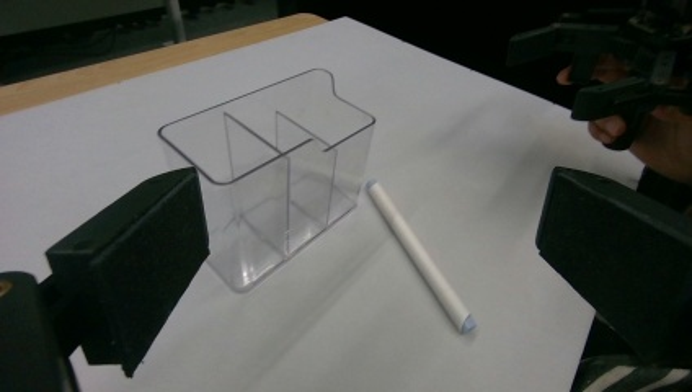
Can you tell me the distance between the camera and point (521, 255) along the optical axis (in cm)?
28.6

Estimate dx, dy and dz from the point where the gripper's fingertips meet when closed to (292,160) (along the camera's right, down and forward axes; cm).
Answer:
(-3.9, -2.5, 8.1)

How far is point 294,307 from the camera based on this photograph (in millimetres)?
234

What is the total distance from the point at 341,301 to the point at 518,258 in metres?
0.149

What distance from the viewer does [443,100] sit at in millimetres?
456

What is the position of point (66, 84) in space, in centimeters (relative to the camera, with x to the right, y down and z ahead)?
(-32.9, -13.1, 41.4)

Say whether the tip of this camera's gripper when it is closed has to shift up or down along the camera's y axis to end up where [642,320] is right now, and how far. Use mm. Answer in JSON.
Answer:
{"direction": "down", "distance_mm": 17}

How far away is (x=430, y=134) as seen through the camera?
1.302ft

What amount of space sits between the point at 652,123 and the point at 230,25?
2.180 metres

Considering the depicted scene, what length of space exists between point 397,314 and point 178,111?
302 millimetres

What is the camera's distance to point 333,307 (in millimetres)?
237

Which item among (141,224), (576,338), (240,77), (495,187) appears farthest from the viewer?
(240,77)

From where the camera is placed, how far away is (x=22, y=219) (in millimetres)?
260

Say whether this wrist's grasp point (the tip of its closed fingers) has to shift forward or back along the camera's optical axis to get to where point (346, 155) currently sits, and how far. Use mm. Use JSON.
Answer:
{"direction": "forward", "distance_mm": 127}

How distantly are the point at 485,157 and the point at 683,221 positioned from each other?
1.080 ft

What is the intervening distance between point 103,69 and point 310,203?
39.3cm

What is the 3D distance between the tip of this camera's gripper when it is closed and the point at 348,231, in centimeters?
17.5

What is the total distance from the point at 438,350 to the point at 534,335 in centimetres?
7.0

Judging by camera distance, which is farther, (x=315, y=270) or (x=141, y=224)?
(x=315, y=270)

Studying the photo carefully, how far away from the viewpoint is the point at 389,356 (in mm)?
217

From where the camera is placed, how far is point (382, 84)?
18.44 inches

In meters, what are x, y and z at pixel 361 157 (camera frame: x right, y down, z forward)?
(0.013, -0.027, 0.258)

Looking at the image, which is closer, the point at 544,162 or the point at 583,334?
the point at 583,334

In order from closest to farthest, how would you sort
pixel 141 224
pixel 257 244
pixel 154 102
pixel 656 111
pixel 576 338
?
1. pixel 141 224
2. pixel 257 244
3. pixel 576 338
4. pixel 656 111
5. pixel 154 102

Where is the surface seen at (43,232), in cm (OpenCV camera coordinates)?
(-21.8, 2.7, 25.4)

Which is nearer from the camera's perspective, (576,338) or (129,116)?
(576,338)

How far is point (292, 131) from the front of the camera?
0.247m
